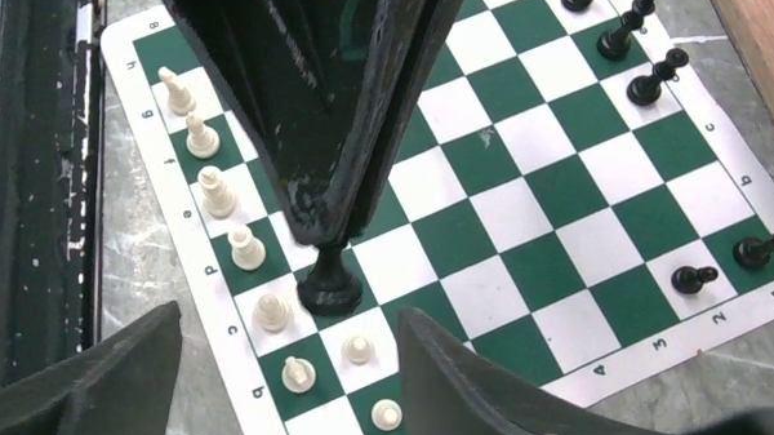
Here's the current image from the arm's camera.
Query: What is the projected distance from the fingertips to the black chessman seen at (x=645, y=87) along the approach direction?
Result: 20.9 cm
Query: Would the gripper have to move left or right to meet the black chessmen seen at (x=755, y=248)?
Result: right
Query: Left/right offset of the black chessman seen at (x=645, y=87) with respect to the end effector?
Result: right by 20.7 cm
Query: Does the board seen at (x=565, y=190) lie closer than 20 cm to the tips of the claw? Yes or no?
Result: no
